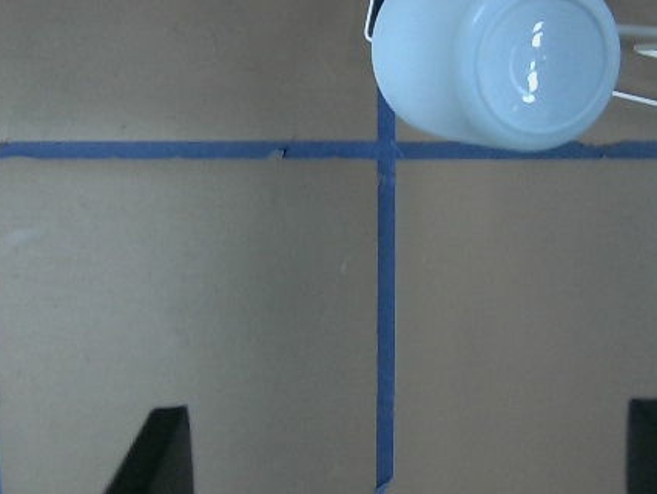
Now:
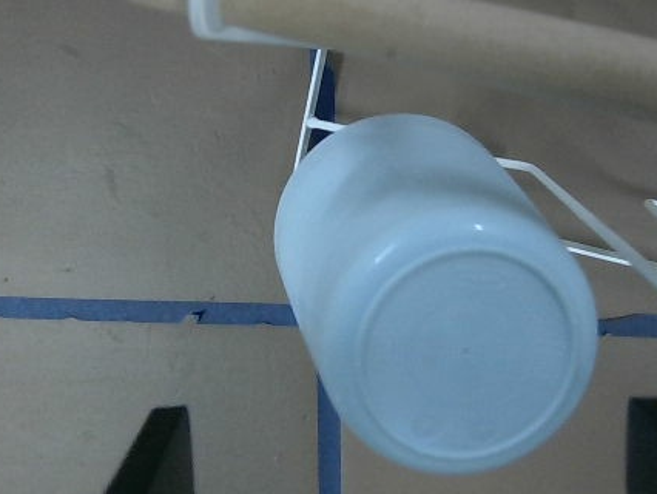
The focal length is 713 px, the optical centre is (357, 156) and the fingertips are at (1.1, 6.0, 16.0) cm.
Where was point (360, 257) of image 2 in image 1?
[471, 9]
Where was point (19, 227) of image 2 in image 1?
[134, 82]
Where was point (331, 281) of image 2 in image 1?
[454, 27]
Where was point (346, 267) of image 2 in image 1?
[463, 17]
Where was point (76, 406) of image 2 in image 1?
[180, 231]
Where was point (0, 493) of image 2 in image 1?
[113, 308]
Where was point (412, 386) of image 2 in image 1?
[510, 88]
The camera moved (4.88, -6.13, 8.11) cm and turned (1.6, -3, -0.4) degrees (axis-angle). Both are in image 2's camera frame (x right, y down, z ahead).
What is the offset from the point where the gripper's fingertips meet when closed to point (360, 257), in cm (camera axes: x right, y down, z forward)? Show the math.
Match in image 1: (471, 9)
Lens distortion: small
With the camera's turn undone = (471, 9) rotated by (-1.6, 3, 0.4) degrees = (510, 29)
Disparity in y = 29 - 257 = -228 px
Pixels from centre = 29 - 156 = -127 px
Depth = (focal length × move down - pixels from centre × move ahead) / disparity = (713 × (-6.13) - (-127) × 8.11) / (-228) = (-4370.69 - (-1029.97)) / (-228) = -3340.72 / (-228) = 14.7 cm
Right of the camera = (x - centre x) × depth / focal length = (360 - 357) × 14.7 / 713 = 0.1 cm
Down from the camera = (y - centre y) × depth / focal length = (257 - 156) × 14.7 / 713 = 2.1 cm
From the fingertips = (right, down, depth) - fingertips = (0.1, 2.1, 14.7) - (1.1, 6.0, 16.0) = (-1.0, -3.9, -1.3) cm
Between the fingers? no
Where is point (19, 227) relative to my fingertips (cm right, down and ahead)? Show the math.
Match in image 1: (134, 82)
Lens distortion: small
With the camera's turn undone = (134, 82) rotated by (-1.6, 3, 0.4) degrees = (175, 102)
Disparity in x = 175 - 19 = 156 px
Pixels from centre = 175 - 357 = -182 px
Depth = (focal length × move right - pixels from centre × move ahead) / disparity = (713 × 4.88 - (-182) × 8.11) / 156 = (3479.44 - (-1476.02)) / 156 = 4955.46 / 156 = 31.8 cm
Right of the camera = (x - centre x) × depth / focal length = (19 - 357) × 31.8 / 713 = -15.1 cm
Down from the camera = (y - centre y) × depth / focal length = (227 - 156) × 31.8 / 713 = 3.2 cm
From the fingertips = (right, down, depth) - fingertips = (-15.1, 3.2, 31.8) - (1.1, 6.0, 16.0) = (-16.2, -2.8, 15.8) cm
Between the fingers? no
